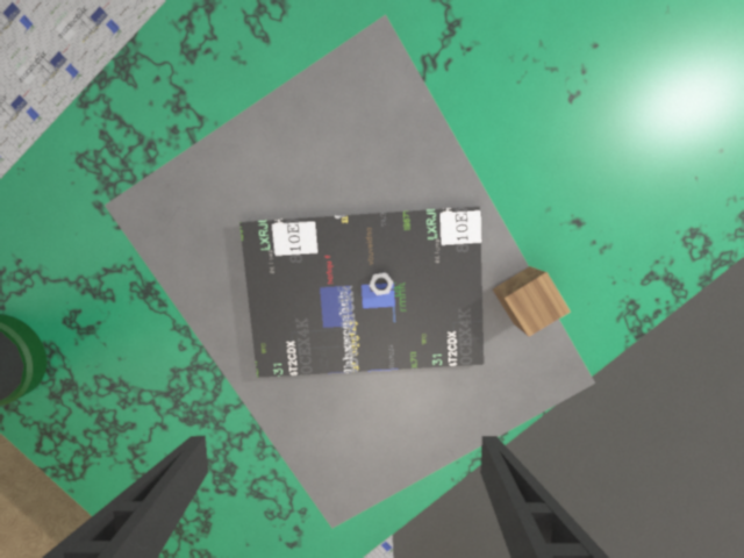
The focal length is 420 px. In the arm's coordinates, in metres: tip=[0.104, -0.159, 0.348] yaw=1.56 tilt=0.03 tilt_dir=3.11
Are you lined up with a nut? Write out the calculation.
Nut: at (380, 290)
Going straight down, the gripper lands at: (367, 284)
Gap right in the picture: about 0.012 m
Gap up in the picture: about -0.005 m
Picture right, in the arm's axes = (cos(yaw), sin(yaw)) = (cos(1.56), sin(1.56)) = (0.011, 1.000)
Picture up, in the arm's axes = (-sin(yaw), cos(yaw)) = (-1.000, 0.011)
Move = gap right * picture right + gap up * picture up = 0.012 * (0.011, 1.000) + (-0.005) * (-1.000, 0.011) = (0.005, 0.012) m
Goal = tip + move = (0.104, -0.159) + (0.005, 0.012) = (0.109, -0.147) m
Length of the move = sqrt(0.005^2 + 0.012^2) = 0.013 m
Lined up (within 0.02 m)? 0.013 < 0.02, so yes
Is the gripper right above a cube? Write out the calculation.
Cube: at (531, 300)
Going straight down, the gripper lands at: (367, 284)
Gap right in the picture: about 0.145 m
Gap up in the picture: about -0.010 m
Picture right, in the arm's axes = (cos(yaw), sin(yaw)) = (cos(1.56), sin(1.56)) = (0.011, 1.000)
Picture up, in the arm's axes = (-sin(yaw), cos(yaw)) = (-1.000, 0.011)
Move = gap right * picture right + gap up * picture up = 0.145 * (0.011, 1.000) + (-0.010) * (-1.000, 0.011) = (0.012, 0.145) m
Goal = tip + move = (0.104, -0.159) + (0.012, 0.145) = (0.116, -0.014) m
Length of the move = sqrt(0.012^2 + 0.145^2) = 0.145 m
Lined up (within 0.02 m)? 0.145 >= 0.02, so no
